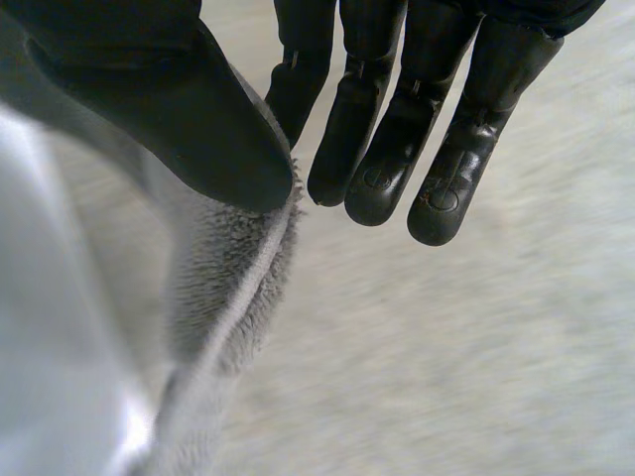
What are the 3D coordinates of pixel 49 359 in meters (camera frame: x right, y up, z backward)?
(-0.322, -0.152, -0.471)

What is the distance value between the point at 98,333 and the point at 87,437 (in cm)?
14.1

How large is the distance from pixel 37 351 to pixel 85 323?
9.5 cm

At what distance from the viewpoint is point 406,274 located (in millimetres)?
566

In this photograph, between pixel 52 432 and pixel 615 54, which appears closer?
pixel 52 432

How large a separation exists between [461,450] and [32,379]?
554mm

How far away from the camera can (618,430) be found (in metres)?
0.54

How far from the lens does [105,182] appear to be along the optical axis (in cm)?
58.2

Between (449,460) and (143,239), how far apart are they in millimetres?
539

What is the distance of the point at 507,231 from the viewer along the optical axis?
1.876 feet

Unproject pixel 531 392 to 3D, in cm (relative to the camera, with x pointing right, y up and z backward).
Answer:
(30.8, -22.4, -54.9)

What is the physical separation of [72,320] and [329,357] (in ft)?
1.18

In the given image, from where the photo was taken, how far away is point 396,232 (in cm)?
57.2

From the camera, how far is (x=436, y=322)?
0.56m

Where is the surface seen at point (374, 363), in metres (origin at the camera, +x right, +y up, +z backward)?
(0.086, -0.183, -0.554)

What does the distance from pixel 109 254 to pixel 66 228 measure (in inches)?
3.03

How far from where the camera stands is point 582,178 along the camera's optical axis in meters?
0.58

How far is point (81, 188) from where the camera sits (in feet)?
1.91

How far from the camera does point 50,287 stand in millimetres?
519
